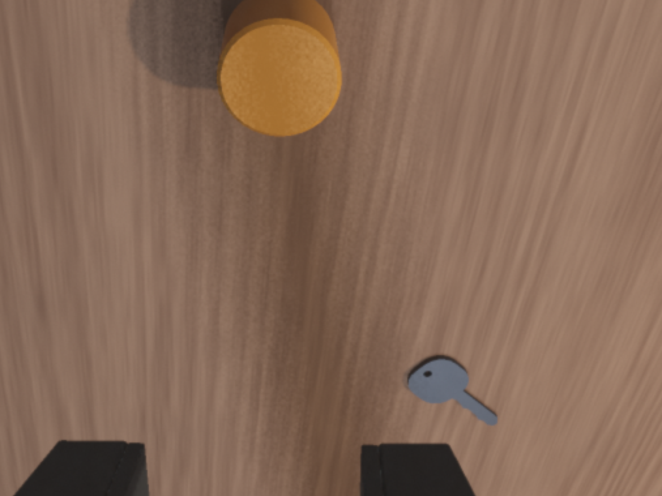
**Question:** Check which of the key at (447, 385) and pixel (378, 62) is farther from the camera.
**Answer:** the key at (447, 385)

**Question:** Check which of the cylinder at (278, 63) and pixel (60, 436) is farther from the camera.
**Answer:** pixel (60, 436)

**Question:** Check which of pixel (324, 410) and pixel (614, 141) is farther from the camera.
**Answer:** pixel (324, 410)

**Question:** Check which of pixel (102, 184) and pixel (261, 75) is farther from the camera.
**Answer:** pixel (102, 184)

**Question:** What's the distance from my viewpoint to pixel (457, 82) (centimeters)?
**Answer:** 26.3 centimetres

